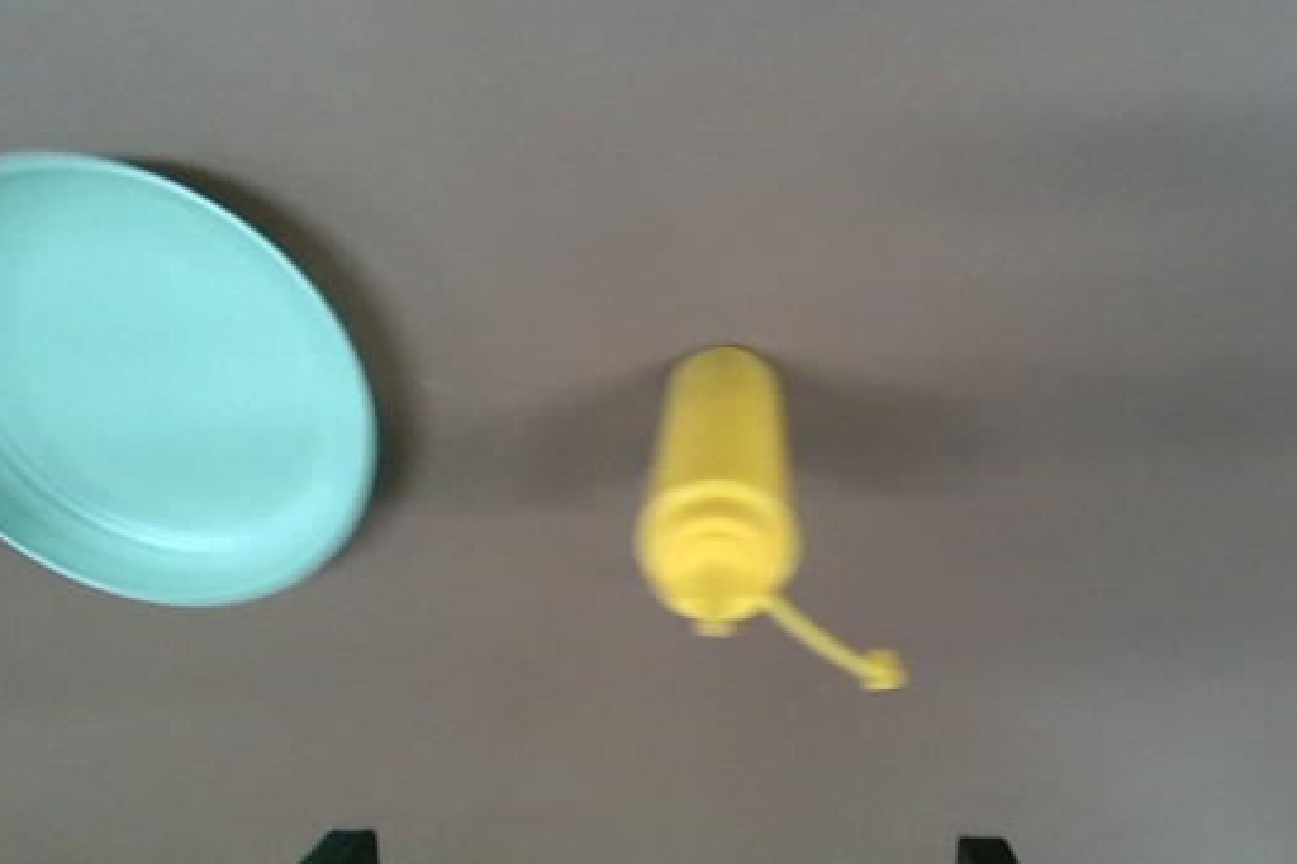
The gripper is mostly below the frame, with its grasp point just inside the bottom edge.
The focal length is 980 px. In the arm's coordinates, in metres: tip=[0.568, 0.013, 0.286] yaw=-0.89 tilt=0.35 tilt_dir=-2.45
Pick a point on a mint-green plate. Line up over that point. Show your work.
Mint-green plate: pixel (148, 396)
Where the gripper would land: (704, 339)
Error right in the picture ≈ -0.244 m
Error up in the picture ≈ -0.020 m
Picture right, in the arm's axes = (cos(yaw), sin(yaw)) = (cos(-0.89), sin(-0.89)) = (0.629, -0.777)
Picture up, in the arm's axes = (-sin(yaw), cos(yaw)) = (0.777, 0.629)
Move = error right * picture right + error up * picture up = -0.244 * (0.629, -0.777) + (-0.020) * (0.777, 0.629) = (-0.169, 0.177) m
New position = tip + move = (0.568, 0.013) + (-0.169, 0.177) = (0.399, 0.190) m
Length of the move = sqrt((-0.169)^2 + 0.177^2) = 0.245 m
Already lined up (within 0.02 m)? 0.245 >= 0.02, so no
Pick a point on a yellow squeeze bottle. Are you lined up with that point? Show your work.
Yellow squeeze bottle: pixel (718, 533)
Where the gripper would land: (704, 339)
Error right in the picture ≈ 0.007 m
Error up in the picture ≈ -0.016 m
Picture right, in the arm's axes = (cos(yaw), sin(yaw)) = (cos(-0.89), sin(-0.89)) = (0.629, -0.777)
Picture up, in the arm's axes = (-sin(yaw), cos(yaw)) = (0.777, 0.629)
Move = error right * picture right + error up * picture up = 0.007 * (0.629, -0.777) + (-0.016) * (0.777, 0.629) = (-0.008, -0.016) m
New position = tip + move = (0.568, 0.013) + (-0.008, -0.016) = (0.560, -0.003) m
Length of the move = sqrt((-0.008)^2 + (-0.016)^2) = 0.018 m
Lined up (within 0.02 m)? 0.018 < 0.02, so yes
